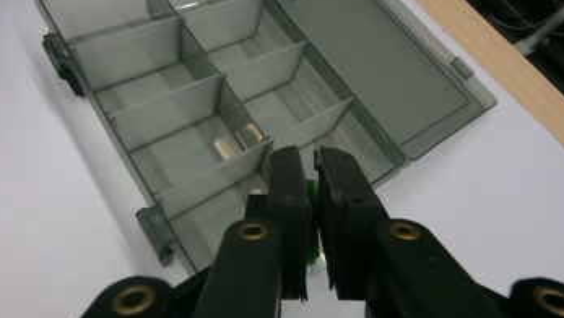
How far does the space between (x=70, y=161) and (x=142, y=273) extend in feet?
0.251

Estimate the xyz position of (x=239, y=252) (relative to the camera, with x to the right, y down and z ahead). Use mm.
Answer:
(-8, 17, 63)

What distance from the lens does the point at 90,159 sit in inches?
7.91

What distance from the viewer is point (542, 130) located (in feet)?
0.979

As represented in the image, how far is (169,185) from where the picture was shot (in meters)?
0.205

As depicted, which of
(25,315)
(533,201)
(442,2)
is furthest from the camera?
(442,2)

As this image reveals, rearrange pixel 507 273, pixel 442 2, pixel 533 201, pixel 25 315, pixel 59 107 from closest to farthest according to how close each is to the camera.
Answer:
1. pixel 25 315
2. pixel 59 107
3. pixel 507 273
4. pixel 533 201
5. pixel 442 2

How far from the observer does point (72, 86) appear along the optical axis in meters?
0.202

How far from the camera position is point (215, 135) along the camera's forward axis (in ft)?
0.739

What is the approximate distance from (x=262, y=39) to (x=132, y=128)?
0.129 m

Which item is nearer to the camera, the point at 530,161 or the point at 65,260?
the point at 65,260

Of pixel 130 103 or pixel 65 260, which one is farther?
pixel 130 103

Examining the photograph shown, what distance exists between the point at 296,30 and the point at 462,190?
0.162 meters

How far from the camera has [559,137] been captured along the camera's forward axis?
1.108 feet

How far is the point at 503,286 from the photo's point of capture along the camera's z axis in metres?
0.227

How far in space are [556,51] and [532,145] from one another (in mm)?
1642

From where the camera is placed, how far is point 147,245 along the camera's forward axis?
188 millimetres

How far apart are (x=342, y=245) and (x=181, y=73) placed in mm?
199

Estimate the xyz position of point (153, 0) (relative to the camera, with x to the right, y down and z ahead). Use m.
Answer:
(-0.085, -0.105, 0.231)

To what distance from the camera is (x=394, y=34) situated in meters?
0.305

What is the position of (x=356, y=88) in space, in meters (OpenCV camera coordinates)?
(0.057, -0.054, 0.269)

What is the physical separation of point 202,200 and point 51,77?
0.410ft

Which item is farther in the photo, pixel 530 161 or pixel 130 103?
pixel 530 161
